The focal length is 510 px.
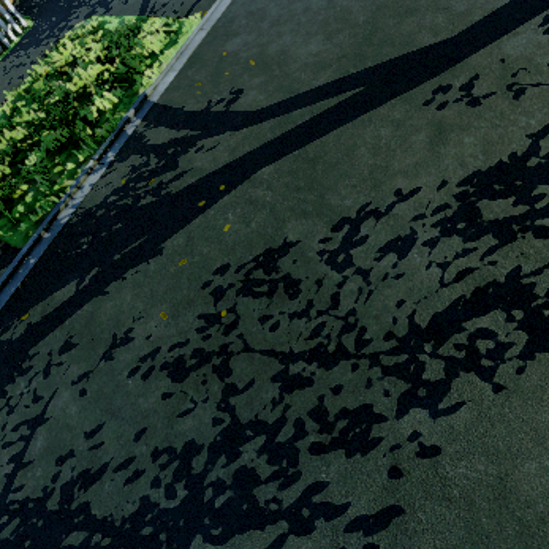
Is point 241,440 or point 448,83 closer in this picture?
point 241,440

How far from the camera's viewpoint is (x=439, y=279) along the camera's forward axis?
14.1 feet

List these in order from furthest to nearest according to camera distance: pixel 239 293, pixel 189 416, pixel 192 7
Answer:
pixel 192 7 > pixel 239 293 > pixel 189 416

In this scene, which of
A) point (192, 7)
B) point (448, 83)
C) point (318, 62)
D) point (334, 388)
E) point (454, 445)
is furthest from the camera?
point (192, 7)

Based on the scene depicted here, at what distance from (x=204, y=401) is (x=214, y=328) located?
0.71 metres

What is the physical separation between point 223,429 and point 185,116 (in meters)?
4.35

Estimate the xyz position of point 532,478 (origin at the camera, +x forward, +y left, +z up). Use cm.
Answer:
(333, -171, -135)

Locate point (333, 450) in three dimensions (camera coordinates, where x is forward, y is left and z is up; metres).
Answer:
(3.86, -0.45, -1.34)

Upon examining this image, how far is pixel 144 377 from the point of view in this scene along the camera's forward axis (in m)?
4.80

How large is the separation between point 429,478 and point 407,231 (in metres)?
2.15

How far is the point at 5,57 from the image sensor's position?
9.53 metres

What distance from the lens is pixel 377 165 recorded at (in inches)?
205

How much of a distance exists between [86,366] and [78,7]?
25.4ft

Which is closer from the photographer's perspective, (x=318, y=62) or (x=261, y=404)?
(x=261, y=404)

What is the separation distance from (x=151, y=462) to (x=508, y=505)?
277 cm

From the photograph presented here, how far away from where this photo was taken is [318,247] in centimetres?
490

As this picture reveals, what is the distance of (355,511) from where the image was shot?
359cm

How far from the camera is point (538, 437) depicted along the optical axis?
3.44 meters

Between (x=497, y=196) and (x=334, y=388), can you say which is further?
(x=497, y=196)

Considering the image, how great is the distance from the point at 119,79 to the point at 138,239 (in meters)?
3.42

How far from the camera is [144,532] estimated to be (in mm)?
4015

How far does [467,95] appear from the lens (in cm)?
529

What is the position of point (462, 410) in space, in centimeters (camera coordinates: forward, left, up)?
(369, -138, -100)
